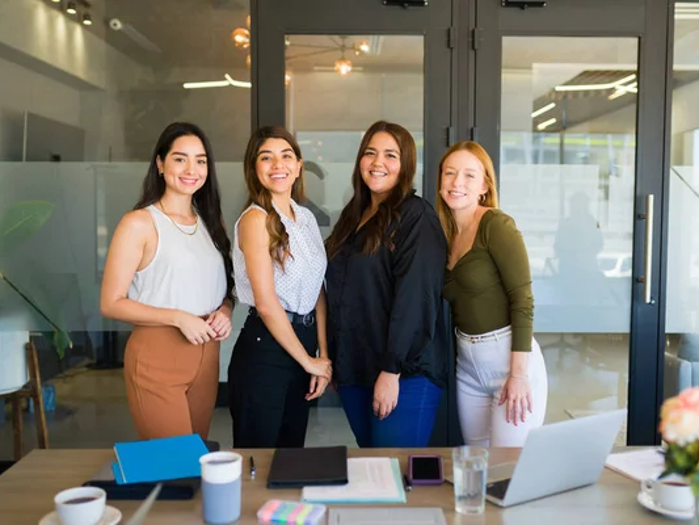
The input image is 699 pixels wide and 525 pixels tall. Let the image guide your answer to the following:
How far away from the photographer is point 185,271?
2.17m

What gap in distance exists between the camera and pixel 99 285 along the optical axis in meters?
3.32

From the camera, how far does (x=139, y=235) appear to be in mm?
2120

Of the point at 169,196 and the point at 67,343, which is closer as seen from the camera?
the point at 169,196

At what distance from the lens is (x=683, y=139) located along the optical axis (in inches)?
128

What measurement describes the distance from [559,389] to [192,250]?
2035mm

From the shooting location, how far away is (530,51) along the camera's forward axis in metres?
3.19

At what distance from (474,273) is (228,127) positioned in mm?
1536

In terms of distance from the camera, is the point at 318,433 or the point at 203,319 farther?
the point at 318,433

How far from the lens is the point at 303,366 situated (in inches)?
87.4

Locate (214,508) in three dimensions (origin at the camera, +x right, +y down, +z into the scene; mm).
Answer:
(-258, 470, 1313)

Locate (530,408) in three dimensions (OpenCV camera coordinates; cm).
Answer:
(57, 46, 217)

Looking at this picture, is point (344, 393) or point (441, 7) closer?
point (344, 393)

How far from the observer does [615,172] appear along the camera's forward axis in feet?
10.6

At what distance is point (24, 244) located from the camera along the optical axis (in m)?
3.33

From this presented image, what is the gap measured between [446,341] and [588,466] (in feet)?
2.95

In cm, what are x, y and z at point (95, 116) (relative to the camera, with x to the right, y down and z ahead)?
(-121, -69, 325)

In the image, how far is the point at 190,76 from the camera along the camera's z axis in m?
3.22

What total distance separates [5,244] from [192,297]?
1.66 metres

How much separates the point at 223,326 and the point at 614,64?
224 centimetres

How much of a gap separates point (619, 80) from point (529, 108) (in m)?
0.45
